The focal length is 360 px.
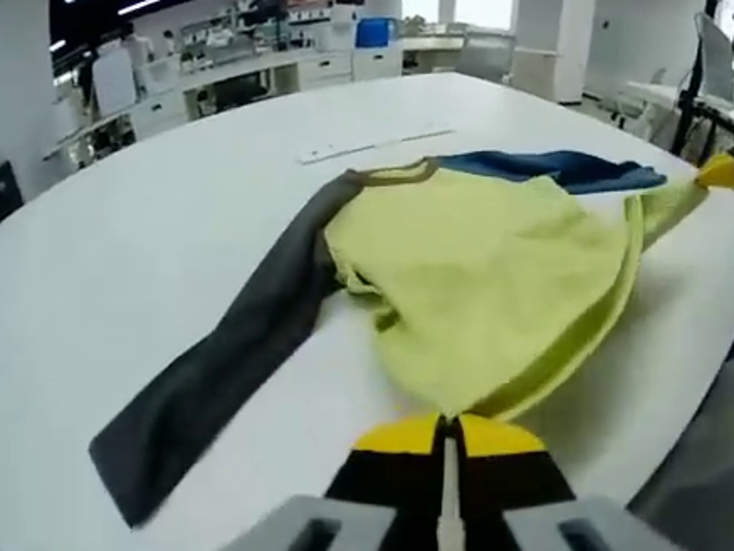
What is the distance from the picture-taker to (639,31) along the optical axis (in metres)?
2.852

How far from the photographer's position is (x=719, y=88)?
46.9 cm

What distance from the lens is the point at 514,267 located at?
28.5 cm

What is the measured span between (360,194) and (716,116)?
0.837 metres

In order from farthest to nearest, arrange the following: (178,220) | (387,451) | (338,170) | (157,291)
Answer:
(338,170) → (178,220) → (157,291) → (387,451)

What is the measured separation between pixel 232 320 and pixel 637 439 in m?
0.329

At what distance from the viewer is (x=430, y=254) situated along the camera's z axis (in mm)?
323

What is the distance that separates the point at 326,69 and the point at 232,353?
2421 mm

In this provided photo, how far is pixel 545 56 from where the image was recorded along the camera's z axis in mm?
3008

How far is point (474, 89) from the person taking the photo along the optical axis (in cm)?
92.8

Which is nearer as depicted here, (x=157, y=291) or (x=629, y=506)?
(x=629, y=506)

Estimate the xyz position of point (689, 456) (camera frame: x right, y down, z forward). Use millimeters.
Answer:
(212, 132, 143)

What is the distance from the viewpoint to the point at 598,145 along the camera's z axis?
0.568 metres

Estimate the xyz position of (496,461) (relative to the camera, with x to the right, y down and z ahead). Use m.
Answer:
(0.031, 0.049, 0.078)

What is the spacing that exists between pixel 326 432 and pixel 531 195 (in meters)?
0.353

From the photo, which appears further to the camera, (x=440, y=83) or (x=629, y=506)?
(x=440, y=83)

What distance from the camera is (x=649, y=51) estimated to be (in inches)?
113.03
